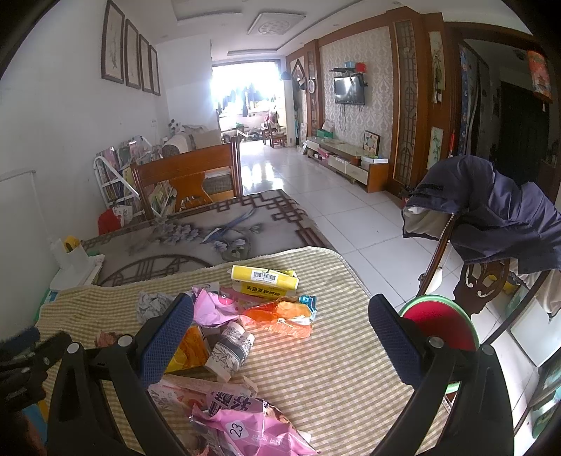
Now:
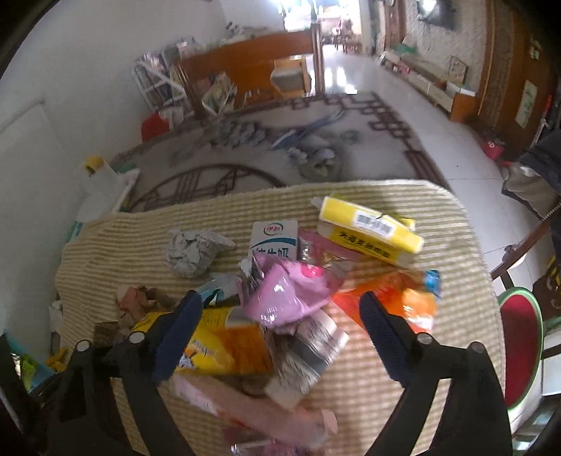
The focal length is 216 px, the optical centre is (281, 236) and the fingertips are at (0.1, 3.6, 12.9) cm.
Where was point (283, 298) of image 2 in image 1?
[208, 311]
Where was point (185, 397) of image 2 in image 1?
[155, 393]
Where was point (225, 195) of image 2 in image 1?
[173, 274]
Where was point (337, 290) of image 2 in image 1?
[242, 312]
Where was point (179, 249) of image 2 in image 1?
[146, 303]
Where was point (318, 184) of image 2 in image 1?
[233, 262]
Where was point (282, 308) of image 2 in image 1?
[208, 316]
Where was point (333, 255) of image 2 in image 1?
[244, 301]
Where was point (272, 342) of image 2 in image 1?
[207, 340]
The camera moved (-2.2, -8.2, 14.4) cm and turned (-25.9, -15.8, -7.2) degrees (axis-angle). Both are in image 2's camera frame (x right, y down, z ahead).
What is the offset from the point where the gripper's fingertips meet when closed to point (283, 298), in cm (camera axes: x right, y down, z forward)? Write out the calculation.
Same point in image 1: (208, 311)
Lens distortion: small
Without the rotation = (208, 311) rotated by (25.9, 15.8, 7.2) degrees = (271, 204)
Parallax in y = 204 - 298 = -94 px
Pixels from centre = 204 - 236 = -32 px
Depth = (focal length * move down - pixels from centre * move ahead) / parallax = (216 * (-8.2) - (-32) * 14.4) / (-94) = (-1771.2 - (-460.8)) / (-94) = -1310.4 / (-94) = 13.9 cm
Right of the camera = (x - centre x) * depth / focal length = (283 - 281) * 13.9 / 216 = 0.1 cm
Down from the camera = (y - centre y) * depth / focal length = (298 - 236) * 13.9 / 216 = 4.0 cm
From the fingertips = (right, down, depth) - fingertips = (0.1, 4.0, 13.9) - (0.1, 3.6, 12.9) = (0.0, 0.4, 1.0) cm
Is that point where the fingertips would close? maybe
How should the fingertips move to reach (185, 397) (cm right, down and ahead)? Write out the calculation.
Same point in image 1: (155, 393)
Lens distortion: large, but it has little effect on this depth
Without the rotation = (155, 393) rotated by (25.9, 15.8, 7.2) degrees = (230, 257)
Parallax in y = 257 - 397 = -140 px
Pixels from centre = 257 - 236 = 21 px
Depth = (focal length * move down - pixels from centre * move ahead) / parallax = (216 * (-8.2) - 21 * 14.4) / (-140) = (-1771.2 - 302.4) / (-140) = -2073.6 / (-140) = 14.8 cm
Right of the camera: about -9.1 cm
Down from the camera: about 15.5 cm
From the fingertips = (right, down, depth) - fingertips = (-9.1, 15.5, 14.8) - (0.1, 3.6, 12.9) = (-9.2, 11.9, 1.9) cm
Is that point where the fingertips would close? no
